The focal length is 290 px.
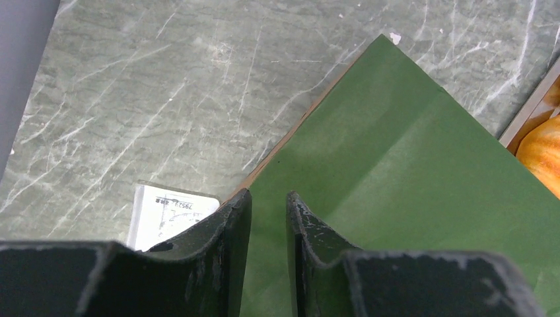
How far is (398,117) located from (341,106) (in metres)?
0.038

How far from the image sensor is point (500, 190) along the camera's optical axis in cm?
18.9

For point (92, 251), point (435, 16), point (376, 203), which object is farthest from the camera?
point (435, 16)

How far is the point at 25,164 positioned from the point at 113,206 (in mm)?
90

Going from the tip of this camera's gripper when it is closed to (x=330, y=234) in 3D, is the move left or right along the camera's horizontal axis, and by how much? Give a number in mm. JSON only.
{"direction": "right", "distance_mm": 22}

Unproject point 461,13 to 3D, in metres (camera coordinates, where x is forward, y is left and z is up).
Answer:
(0.307, -0.199, 0.160)

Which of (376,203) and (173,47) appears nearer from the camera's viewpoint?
(376,203)

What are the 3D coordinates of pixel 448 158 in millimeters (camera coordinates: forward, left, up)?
(184, -110, 1)

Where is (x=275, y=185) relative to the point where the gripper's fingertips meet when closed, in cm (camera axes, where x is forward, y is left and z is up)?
(3.1, -0.4, 0.1)

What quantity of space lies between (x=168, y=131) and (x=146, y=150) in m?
0.029

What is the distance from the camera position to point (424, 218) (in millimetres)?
185

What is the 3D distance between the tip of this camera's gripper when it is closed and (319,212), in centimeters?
4.9

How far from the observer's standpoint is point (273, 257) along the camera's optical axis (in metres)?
0.183

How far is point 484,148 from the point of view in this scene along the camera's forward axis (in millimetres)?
186

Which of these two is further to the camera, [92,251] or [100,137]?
[100,137]

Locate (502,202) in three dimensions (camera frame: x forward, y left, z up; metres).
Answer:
(0.189, -0.150, -0.028)

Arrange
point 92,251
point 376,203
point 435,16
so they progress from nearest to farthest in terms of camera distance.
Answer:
point 92,251
point 376,203
point 435,16

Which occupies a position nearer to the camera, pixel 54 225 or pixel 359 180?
pixel 359 180

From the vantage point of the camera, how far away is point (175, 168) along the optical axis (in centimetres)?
28.2

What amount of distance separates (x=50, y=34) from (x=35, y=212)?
0.559 feet

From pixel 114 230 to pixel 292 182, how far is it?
0.204 m

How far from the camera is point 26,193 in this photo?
0.269 m

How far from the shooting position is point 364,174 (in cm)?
18.5

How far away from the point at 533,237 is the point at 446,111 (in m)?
0.106

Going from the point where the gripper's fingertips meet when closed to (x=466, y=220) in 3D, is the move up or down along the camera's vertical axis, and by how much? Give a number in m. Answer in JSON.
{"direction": "down", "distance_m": 0.022}

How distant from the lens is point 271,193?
18.0 cm

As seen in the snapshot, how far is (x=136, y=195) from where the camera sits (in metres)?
0.279
